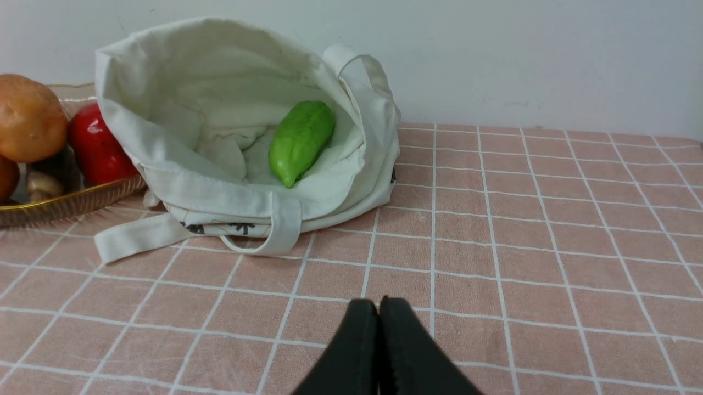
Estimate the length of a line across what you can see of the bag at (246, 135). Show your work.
Actual span: about 21.3 cm
Edges: (120, 142), (396, 128)
Apparent span = sqrt((396 - 120)^2 + (142 - 128)^2) = 276 px
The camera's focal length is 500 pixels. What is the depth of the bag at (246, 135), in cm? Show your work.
Distance = focal length * actual span / apparent span = 500 * 21.3 / 276 = 38.6 cm
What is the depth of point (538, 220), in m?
0.42
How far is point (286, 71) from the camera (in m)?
0.41
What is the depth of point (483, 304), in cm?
34.0
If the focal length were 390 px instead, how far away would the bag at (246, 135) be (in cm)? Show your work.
Distance = focal length * actual span / apparent span = 390 * 21.3 / 276 = 30.1 cm
